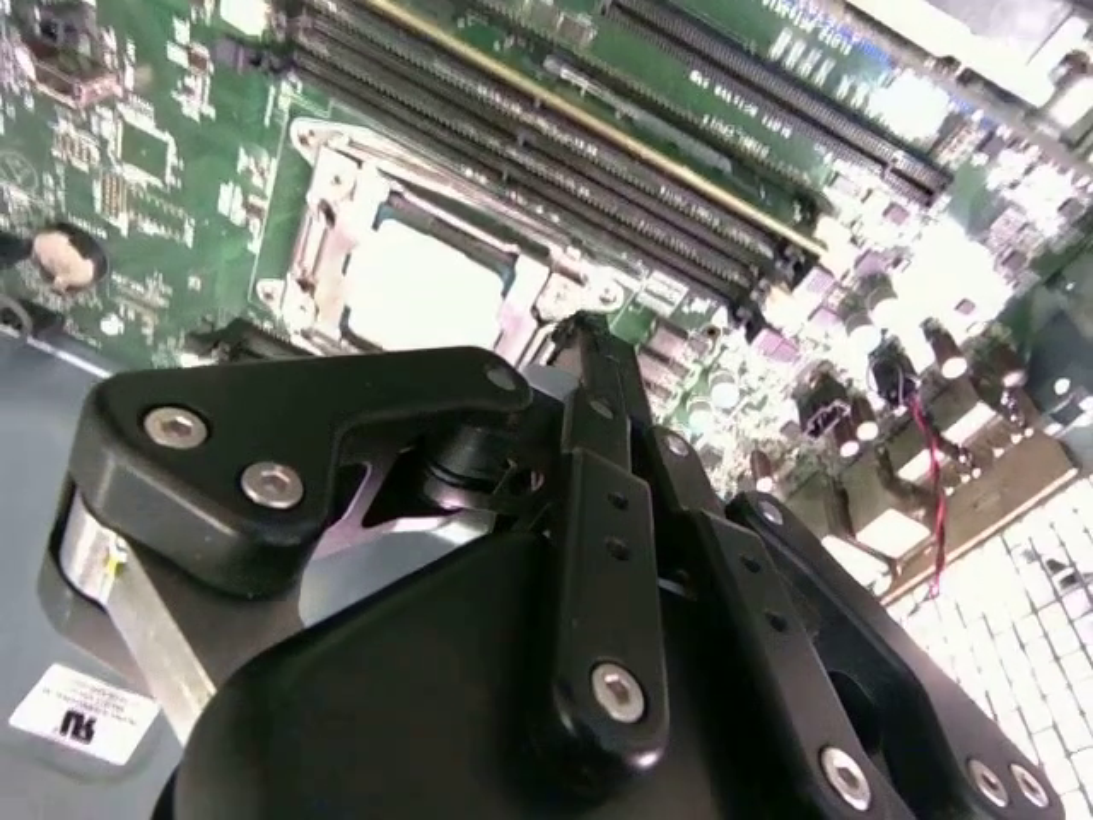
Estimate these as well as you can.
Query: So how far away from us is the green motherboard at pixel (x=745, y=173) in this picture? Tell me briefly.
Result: Estimated at 170 mm.
